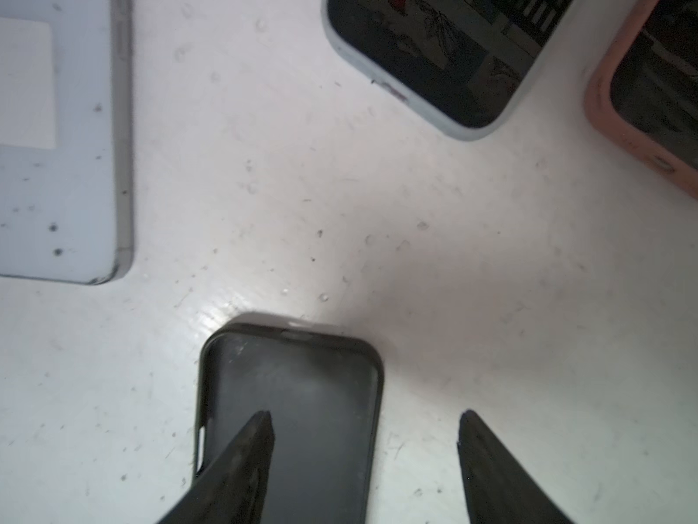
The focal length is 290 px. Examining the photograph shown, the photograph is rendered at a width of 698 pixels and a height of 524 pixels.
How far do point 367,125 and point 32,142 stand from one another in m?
0.122

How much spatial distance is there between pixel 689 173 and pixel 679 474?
0.124 metres

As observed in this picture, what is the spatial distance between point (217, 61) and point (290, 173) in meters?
0.045

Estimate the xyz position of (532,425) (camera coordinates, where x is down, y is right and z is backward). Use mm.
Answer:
(67, 80, -125)

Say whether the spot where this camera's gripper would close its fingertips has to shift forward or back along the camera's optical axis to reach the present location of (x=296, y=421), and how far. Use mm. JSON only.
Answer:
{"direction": "forward", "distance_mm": 35}

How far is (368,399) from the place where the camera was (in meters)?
0.126

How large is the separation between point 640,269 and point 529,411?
0.232ft

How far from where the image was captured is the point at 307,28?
0.350ft

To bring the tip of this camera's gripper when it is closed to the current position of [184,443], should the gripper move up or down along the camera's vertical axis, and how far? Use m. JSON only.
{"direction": "down", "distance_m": 0.026}

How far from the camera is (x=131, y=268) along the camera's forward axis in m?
0.125

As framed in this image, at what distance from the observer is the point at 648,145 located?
0.097m

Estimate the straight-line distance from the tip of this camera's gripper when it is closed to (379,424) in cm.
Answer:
3.9

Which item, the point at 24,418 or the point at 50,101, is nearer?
the point at 50,101

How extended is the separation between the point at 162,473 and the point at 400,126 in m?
0.173

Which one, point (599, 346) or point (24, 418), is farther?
point (24, 418)

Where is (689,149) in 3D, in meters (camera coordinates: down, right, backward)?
(-0.037, 0.120, -0.096)

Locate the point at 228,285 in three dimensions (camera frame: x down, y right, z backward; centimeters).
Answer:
(0.9, -4.9, -12.3)

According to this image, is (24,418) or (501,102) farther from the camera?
(24,418)

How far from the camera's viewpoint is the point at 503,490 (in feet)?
0.211

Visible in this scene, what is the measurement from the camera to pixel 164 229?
0.122m

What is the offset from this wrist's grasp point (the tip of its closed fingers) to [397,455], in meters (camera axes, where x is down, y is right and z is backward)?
(0.031, 0.017, -0.036)

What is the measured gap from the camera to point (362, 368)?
0.403 feet

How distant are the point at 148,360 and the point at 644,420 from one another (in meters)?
0.215

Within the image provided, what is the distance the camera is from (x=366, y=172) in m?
0.113

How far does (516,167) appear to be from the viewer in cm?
10.9
